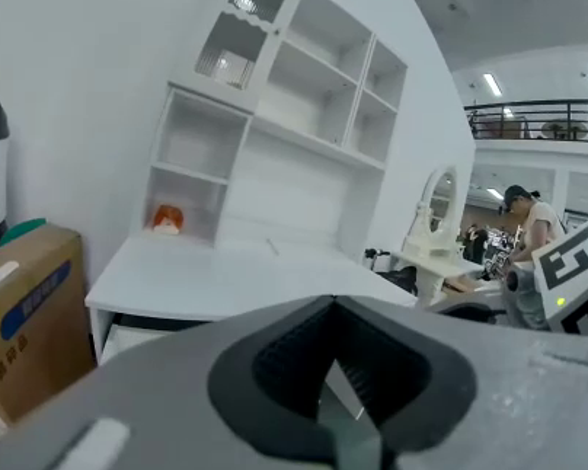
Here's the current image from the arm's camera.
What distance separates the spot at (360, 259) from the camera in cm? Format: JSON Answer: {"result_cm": 111.1}
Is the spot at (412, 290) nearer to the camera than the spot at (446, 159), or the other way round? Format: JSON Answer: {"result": "spot at (412, 290)"}
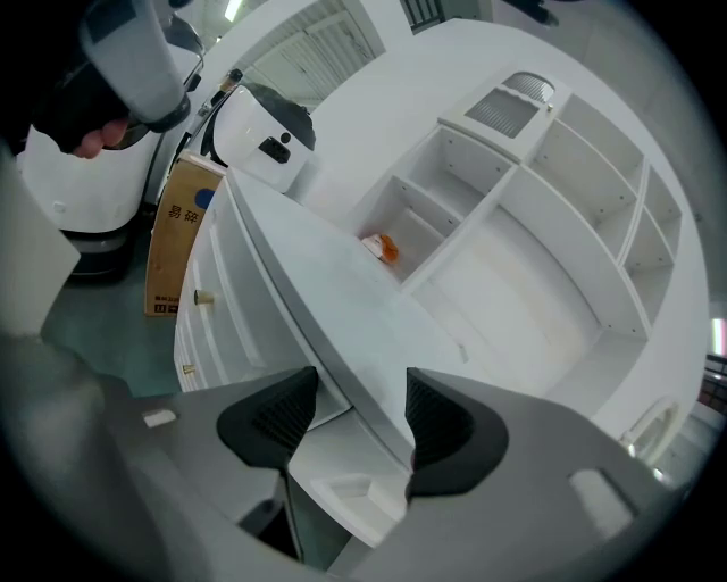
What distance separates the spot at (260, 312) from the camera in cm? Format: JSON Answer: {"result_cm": 11.6}
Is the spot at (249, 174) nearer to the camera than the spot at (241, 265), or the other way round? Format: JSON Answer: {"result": "spot at (241, 265)"}
